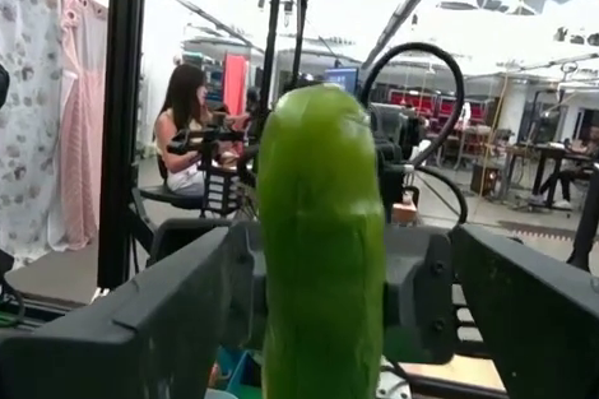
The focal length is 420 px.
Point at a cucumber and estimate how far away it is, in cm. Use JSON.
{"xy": [317, 182], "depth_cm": 11.4}
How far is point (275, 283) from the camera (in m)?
0.126
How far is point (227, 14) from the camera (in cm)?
445.2
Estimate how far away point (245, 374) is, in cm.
60.2
